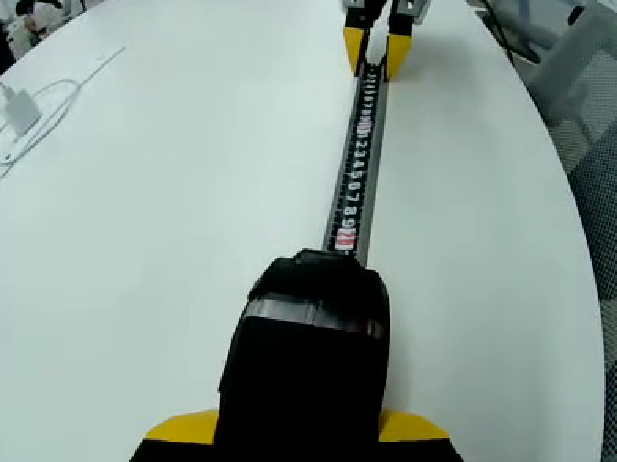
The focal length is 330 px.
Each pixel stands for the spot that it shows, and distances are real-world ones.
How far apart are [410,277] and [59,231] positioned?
10.33 inches

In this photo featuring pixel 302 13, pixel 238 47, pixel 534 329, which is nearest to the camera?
pixel 534 329

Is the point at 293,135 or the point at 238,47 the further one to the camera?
the point at 238,47

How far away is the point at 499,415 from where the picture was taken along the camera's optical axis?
0.441ft

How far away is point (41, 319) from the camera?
17.1 cm

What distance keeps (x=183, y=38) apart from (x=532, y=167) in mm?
481

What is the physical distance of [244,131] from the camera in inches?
10.32

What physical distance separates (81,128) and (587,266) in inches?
19.52

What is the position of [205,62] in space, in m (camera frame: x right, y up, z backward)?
(-0.123, 0.206, -0.353)

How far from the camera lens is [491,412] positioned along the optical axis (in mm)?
136

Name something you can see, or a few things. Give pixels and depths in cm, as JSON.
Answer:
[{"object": "blade", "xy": [358, 165], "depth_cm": 22.0}, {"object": "case", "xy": [302, 371], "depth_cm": 7.4}]

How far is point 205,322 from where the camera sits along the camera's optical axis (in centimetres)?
17.1

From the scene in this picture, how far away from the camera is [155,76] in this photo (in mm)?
346

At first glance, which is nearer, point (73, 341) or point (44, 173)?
point (73, 341)

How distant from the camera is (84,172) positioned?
252 millimetres

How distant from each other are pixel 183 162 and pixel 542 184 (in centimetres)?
29.0

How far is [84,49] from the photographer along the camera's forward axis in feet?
1.608

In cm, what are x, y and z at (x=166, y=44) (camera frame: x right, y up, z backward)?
(-21.0, 28.4, -41.1)
